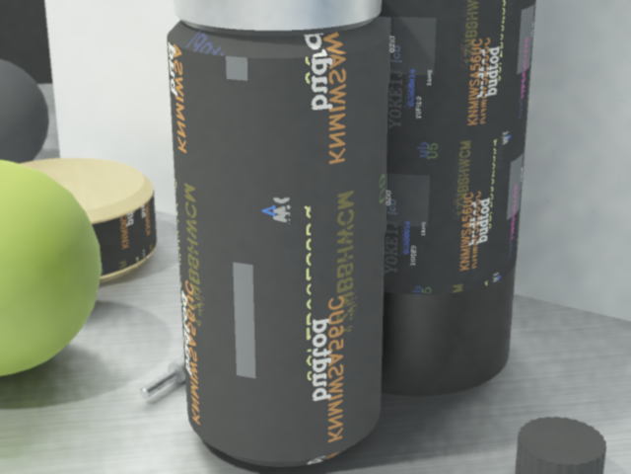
[request] What's the depth to the cap at (559,447)? Say it as you would aloud.
[reply] thirteen inches
[request] what depth is the point at (72,117) at
Say it as you would aloud.
[reply] twenty-two inches
[request] Determine whether the point at (247,351) or the point at (613,284) is closer to the camera.
[reply] the point at (247,351)
[request] Which one is closer to the lens, the point at (526,30) or the point at (238,204), in this image?
[reply] the point at (238,204)
